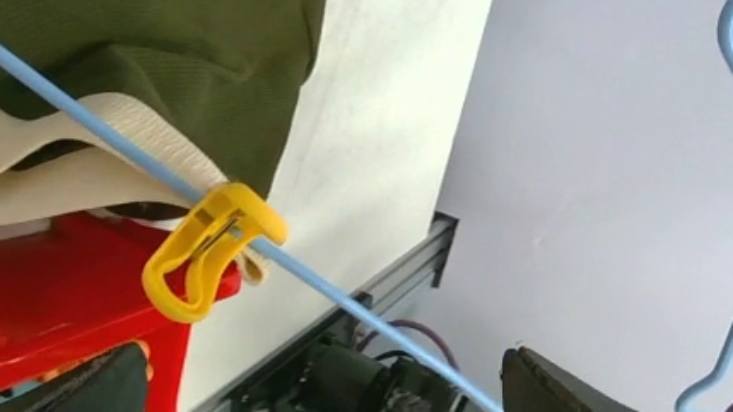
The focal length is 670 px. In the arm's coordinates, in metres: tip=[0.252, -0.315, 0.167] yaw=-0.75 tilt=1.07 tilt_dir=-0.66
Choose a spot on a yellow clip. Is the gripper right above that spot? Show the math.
Yellow clip: at (233, 214)
Going straight down, the gripper lands at: (192, 297)
Offset right in the picture ≈ 0.017 m
Offset up in the picture ≈ 0.014 m
Picture right, in the arm's axes = (cos(yaw), sin(yaw)) = (cos(-0.75), sin(-0.75)) = (0.732, -0.682)
Picture up, in the arm's axes = (-sin(yaw), cos(yaw)) = (0.682, 0.732)
Move = offset right × picture right + offset up × picture up = 0.017 × (0.732, -0.682) + 0.014 × (0.682, 0.732) = (0.022, -0.001) m
New position = tip + move = (0.252, -0.315) + (0.022, -0.001) = (0.274, -0.316) m
Distance to move = √(0.022² + (-0.001)²) = 0.022 m
Lined up (within 0.02 m)? 0.022 ≥ 0.02, so no
